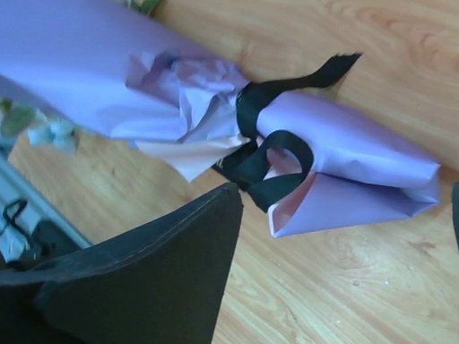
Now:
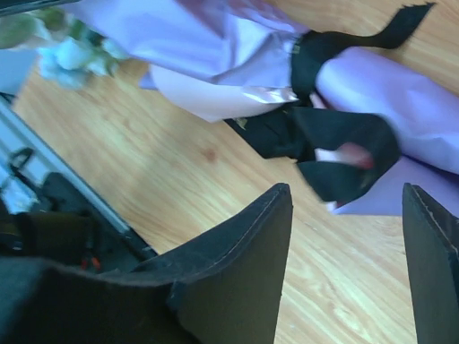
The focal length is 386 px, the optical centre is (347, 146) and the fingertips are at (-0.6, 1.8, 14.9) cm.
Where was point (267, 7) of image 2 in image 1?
[220, 69]
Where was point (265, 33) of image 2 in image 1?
[211, 96]
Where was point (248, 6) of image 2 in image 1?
[199, 72]
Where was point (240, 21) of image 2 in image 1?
[188, 90]
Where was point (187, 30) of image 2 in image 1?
[146, 109]
